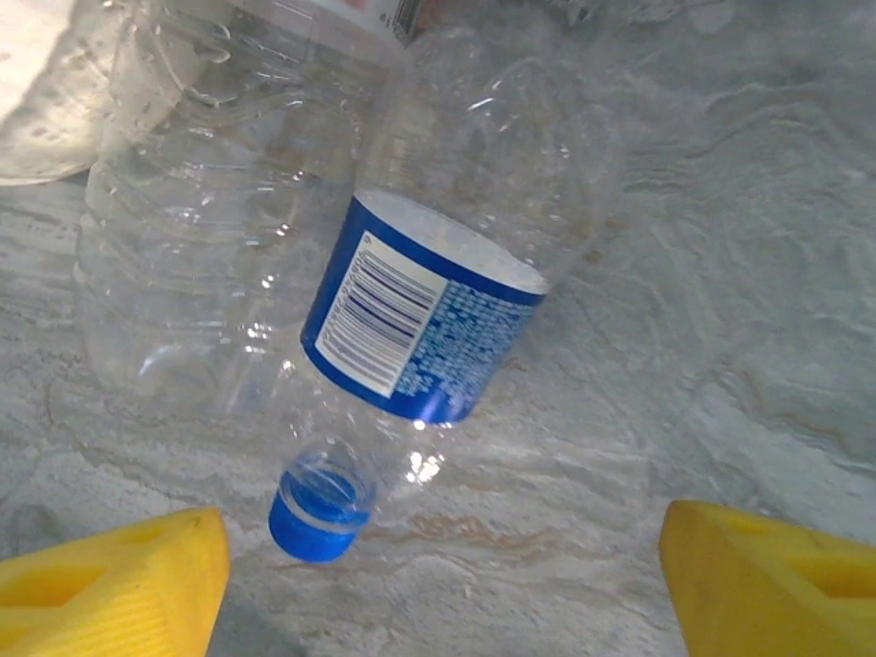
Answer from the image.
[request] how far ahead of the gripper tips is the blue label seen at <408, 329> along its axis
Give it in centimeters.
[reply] Still 5cm.
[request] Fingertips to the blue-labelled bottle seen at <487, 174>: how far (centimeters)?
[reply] About 11cm.
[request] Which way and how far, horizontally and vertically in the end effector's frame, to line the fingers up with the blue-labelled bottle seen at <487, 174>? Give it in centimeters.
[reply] The gripper should go 1cm right and 4cm up.
